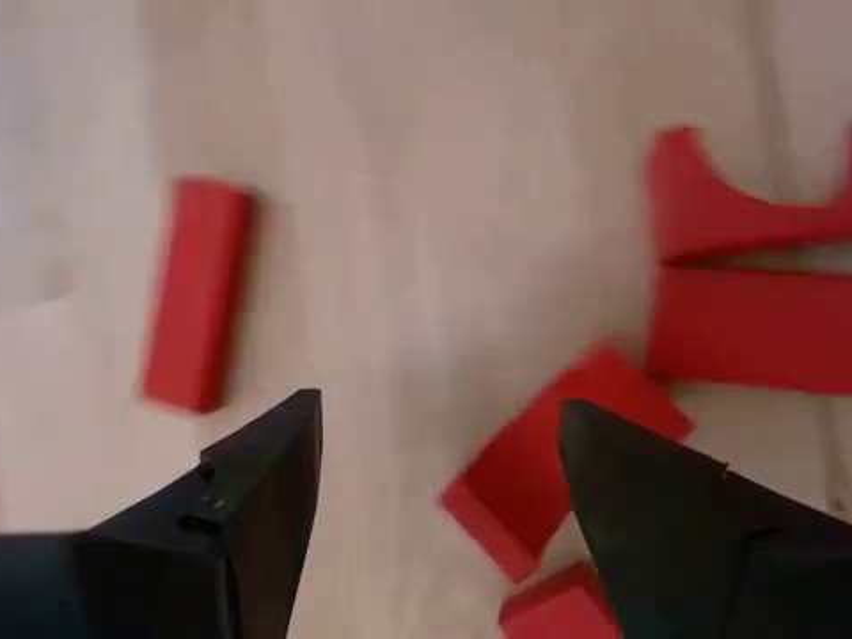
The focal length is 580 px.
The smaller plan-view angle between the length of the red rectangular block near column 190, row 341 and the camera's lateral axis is 78°.
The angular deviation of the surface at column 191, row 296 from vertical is 89°.
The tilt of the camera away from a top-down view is 14°.
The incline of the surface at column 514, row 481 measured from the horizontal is 26°.
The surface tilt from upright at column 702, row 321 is 87°.
